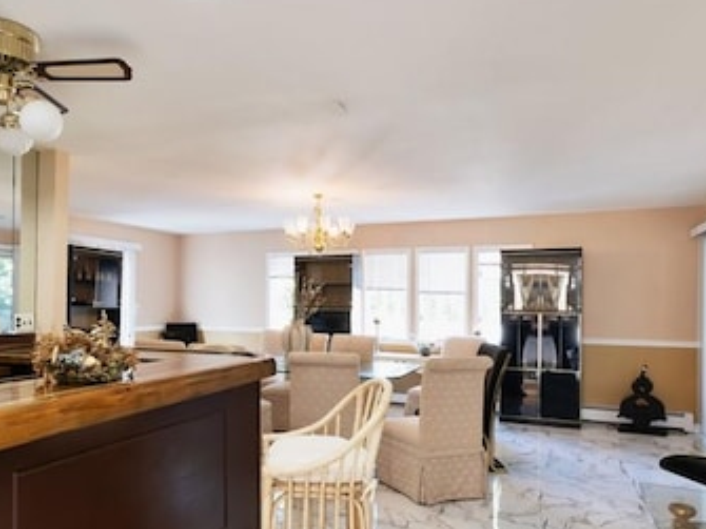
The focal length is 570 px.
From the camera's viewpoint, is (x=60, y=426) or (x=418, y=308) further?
(x=418, y=308)

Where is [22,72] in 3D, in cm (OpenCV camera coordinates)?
(-134, -77, 225)

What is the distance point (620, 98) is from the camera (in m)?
3.20

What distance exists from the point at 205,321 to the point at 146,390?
6.67 metres

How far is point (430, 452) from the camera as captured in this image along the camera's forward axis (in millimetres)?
3808

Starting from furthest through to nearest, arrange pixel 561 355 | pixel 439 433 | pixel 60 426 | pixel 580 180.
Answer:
pixel 561 355
pixel 580 180
pixel 439 433
pixel 60 426

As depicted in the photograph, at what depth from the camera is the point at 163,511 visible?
217 centimetres

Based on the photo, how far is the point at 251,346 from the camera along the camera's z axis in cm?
818

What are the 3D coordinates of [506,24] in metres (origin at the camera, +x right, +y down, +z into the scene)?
(0.56, -0.89, 2.35)

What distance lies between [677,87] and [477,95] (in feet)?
3.04

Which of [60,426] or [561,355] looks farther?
[561,355]

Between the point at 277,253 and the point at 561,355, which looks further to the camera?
the point at 277,253

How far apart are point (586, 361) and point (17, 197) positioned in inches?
238

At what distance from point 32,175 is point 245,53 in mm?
2250

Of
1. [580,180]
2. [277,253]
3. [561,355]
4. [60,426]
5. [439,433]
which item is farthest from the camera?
[277,253]

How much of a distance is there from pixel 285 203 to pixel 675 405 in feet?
15.5

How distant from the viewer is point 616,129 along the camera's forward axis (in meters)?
3.76

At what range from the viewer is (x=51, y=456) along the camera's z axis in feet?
5.46

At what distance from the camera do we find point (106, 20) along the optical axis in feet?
7.16

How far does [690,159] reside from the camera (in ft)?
14.9

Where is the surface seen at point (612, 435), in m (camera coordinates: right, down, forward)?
(2.59, 1.77, 6.08)

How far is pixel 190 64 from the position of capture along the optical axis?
102 inches

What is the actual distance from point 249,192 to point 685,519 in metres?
4.08
